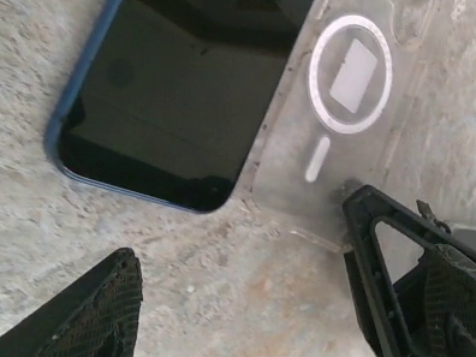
**What forward distance along the gripper's pointing direction separates the fingertips from the phone at 160,113?**
About 6.2 centimeters, forward only.

**Q: in the end effector's frame, how should the end effector translate to align with the phone at 160,113?**
Roughly 3.8 centimeters left and 0.4 centimeters up.

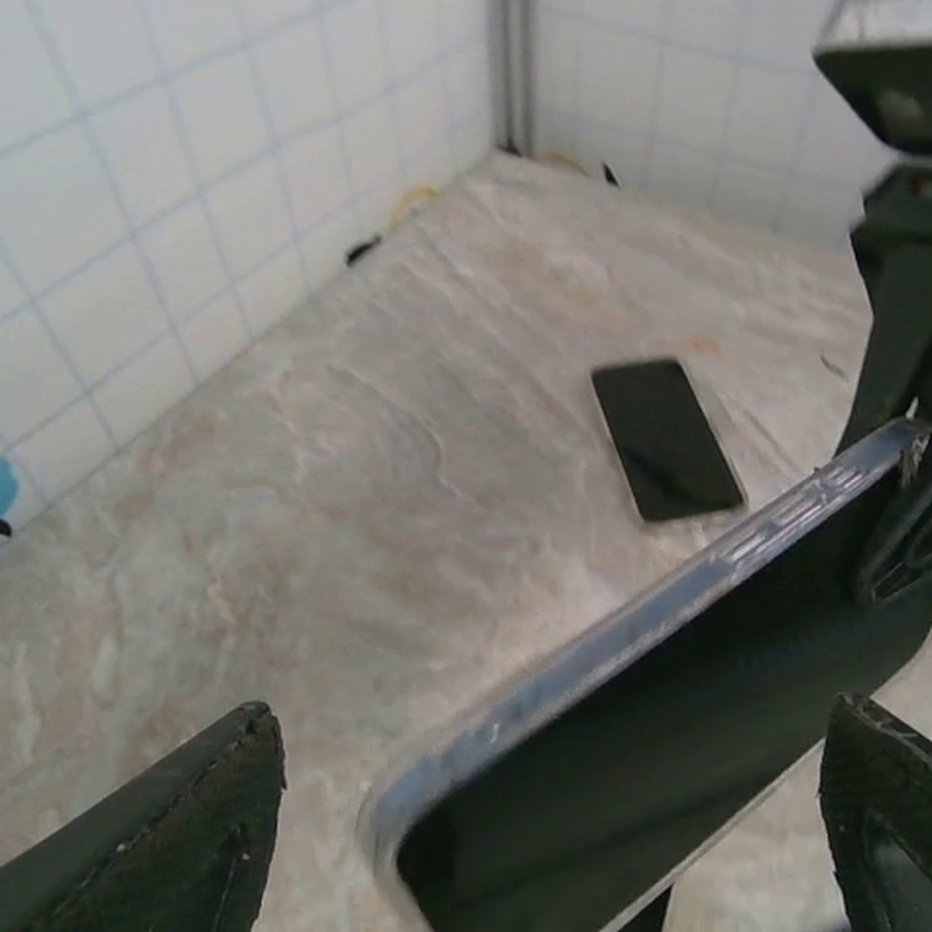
**What forward distance along the gripper's pointing direction separates the fingertips from the black phone at 677,470?**
About 38.5 centimeters, forward only.

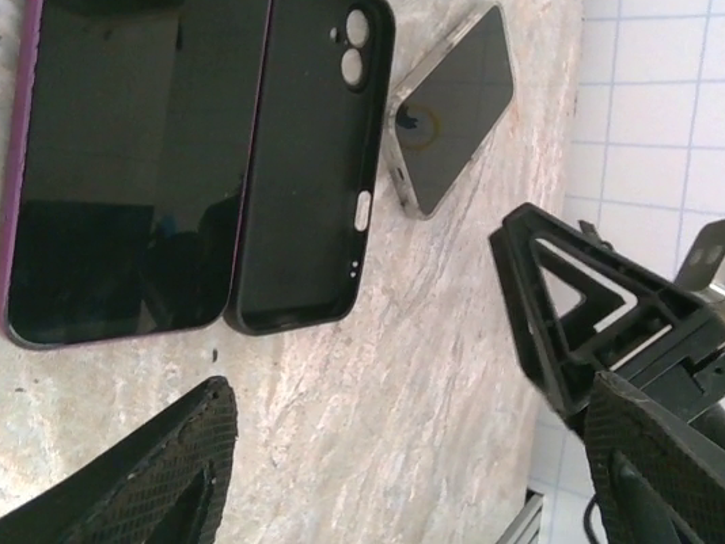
**What forward distance along the gripper's pointing direction separates the fingertips from the black phone case at 317,140?**
About 14.8 centimeters, forward only.

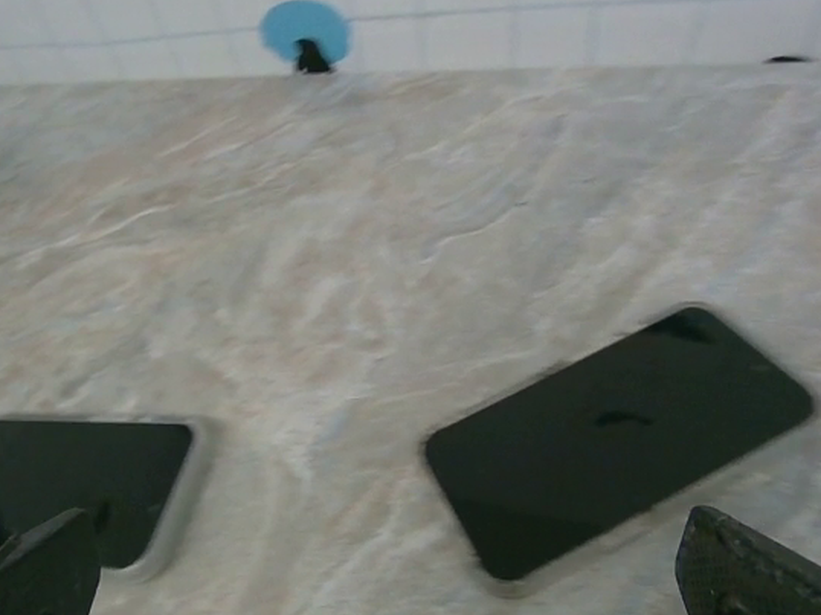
**What forward distance along the gripper's pointing direction separates the fingertips from the phone at 9,473?**
About 15.1 centimeters, forward only.

